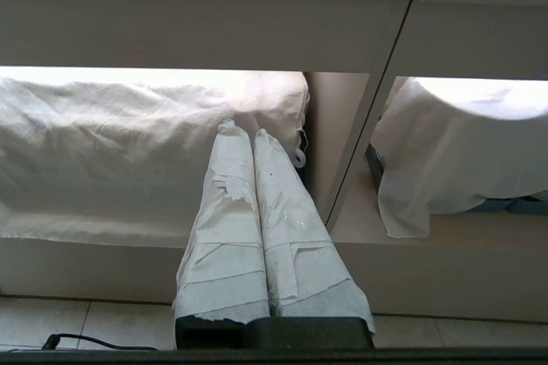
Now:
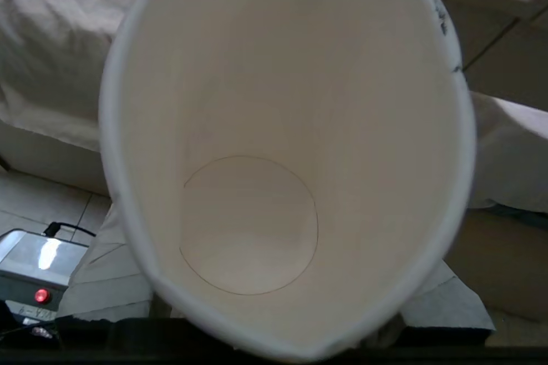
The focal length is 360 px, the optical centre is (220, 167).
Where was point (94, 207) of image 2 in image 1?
[95, 315]
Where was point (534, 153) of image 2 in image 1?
[492, 135]
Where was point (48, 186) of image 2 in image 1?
[43, 304]
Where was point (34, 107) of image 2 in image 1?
[20, 213]
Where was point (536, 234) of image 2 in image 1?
[536, 220]
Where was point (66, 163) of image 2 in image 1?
[58, 269]
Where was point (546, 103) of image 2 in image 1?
[468, 68]
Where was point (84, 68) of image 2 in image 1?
[64, 164]
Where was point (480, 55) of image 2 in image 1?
[396, 40]
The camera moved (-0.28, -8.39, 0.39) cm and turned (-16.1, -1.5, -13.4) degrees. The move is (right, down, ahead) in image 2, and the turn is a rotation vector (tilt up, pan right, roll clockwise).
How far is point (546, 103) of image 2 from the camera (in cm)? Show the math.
In image 1: (468, 68)
Lens distortion: small
Corrected for the turn = (468, 68) rotated by (16.1, 1.5, 13.4) degrees = (540, 18)
Shift in y = 18 - 103 = -85 px
Pixels from centre = 18 - 167 = -149 px
Depth = (focal length * move down - pixels from centre * move ahead) / shift = (360 * (-8.39) - (-149) * 0.39) / (-85) = (-3020.4 - (-58.11)) / (-85) = -2962.29 / (-85) = 34.9 cm
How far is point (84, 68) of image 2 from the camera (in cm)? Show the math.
In image 1: (64, 164)
Lens distortion: small
Corrected for the turn = (64, 164) rotated by (16.1, 1.5, 13.4) degrees = (84, 24)
Shift in y = 24 - 68 = -44 px
Pixels from centre = 24 - 167 = -143 px
Depth = (focal length * move down - pixels from centre * move ahead) / shift = (360 * (-8.39) - (-143) * 0.39) / (-44) = (-3020.4 - (-55.77)) / (-44) = -2964.63 / (-44) = 67.4 cm
